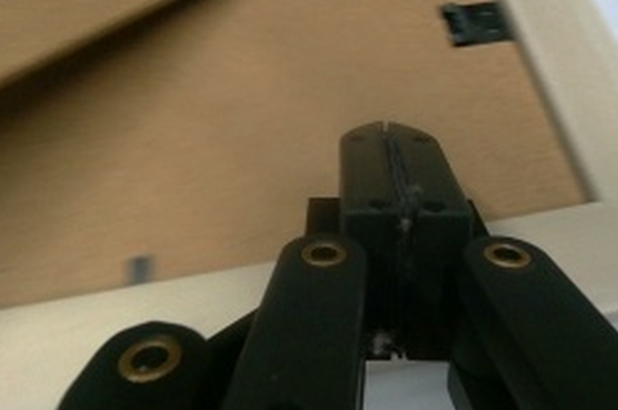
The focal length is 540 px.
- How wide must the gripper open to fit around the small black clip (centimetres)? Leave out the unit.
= 1.8
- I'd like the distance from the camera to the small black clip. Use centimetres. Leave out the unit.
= 16.4
